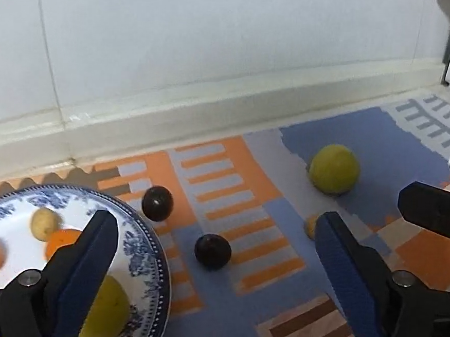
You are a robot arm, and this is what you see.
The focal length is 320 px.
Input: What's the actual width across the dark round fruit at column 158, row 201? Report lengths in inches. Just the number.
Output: 1.1
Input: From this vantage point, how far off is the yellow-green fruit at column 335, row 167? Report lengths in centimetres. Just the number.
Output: 27.6
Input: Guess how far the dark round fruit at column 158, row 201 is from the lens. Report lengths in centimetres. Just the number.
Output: 25.7
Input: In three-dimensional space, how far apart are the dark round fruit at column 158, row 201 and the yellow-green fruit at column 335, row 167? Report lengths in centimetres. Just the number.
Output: 16.2
